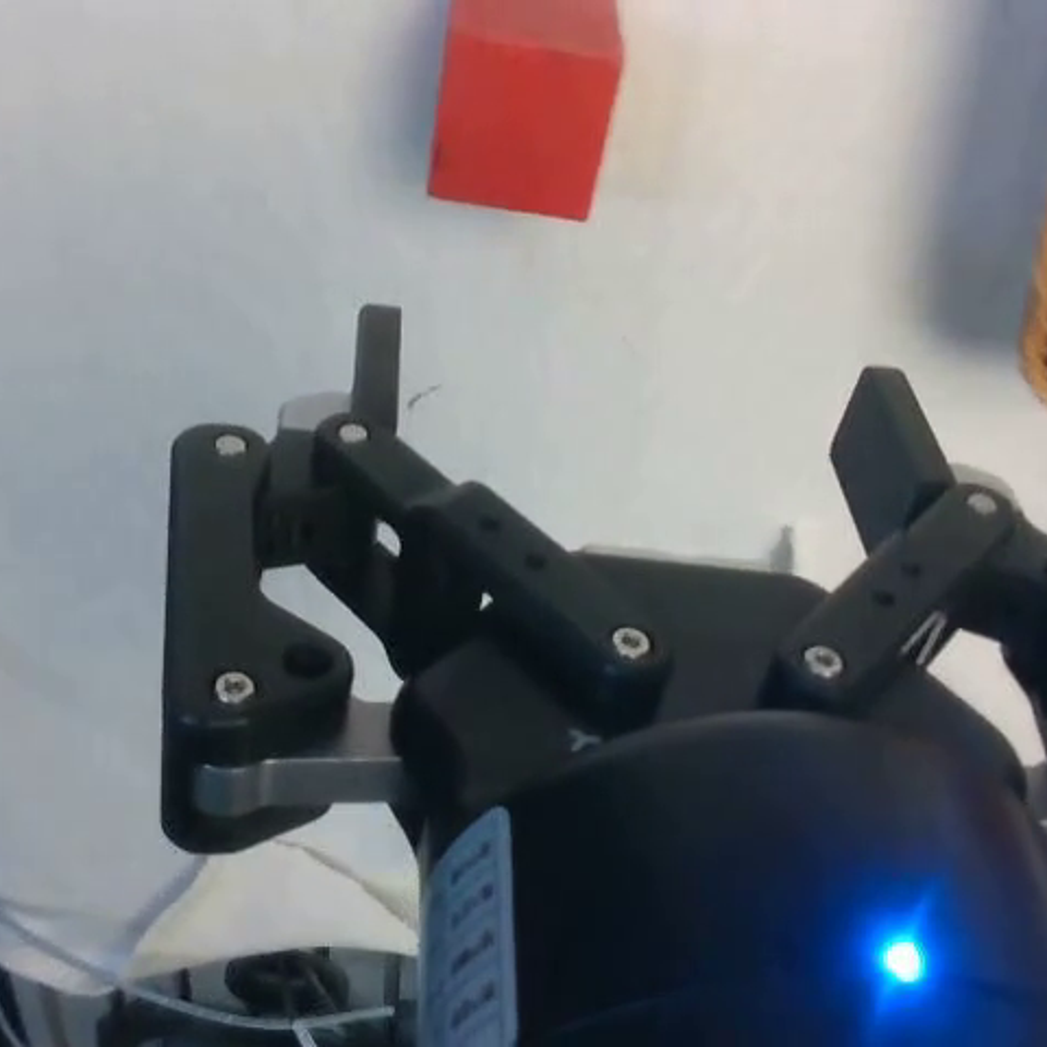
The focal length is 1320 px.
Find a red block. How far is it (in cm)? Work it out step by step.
Pixel: (524, 112)
Edge pixels: (440, 88), (612, 113)
Span in pixels = √((612 − 440)² + (113 − 88)²) = 174 px
True span ≈ 4.9 cm
Distance = focal length × true span ÷ span in pixels = 1320 × 4.9 ÷ 174 = 37.2 cm
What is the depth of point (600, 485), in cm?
52.0
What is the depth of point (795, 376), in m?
0.483
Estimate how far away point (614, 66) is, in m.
0.364
